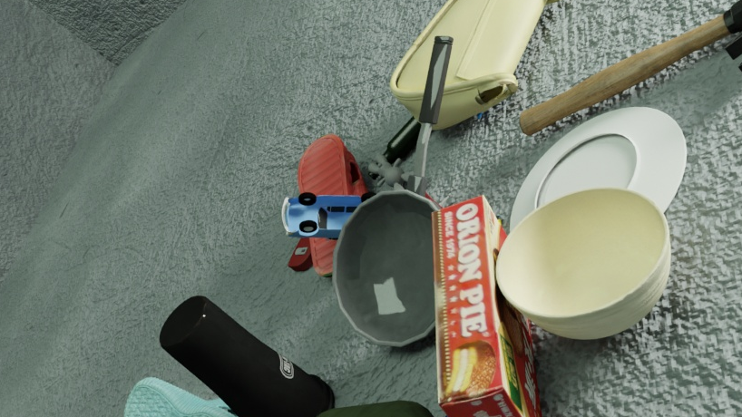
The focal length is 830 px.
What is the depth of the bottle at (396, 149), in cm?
120.2
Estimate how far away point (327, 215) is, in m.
1.083
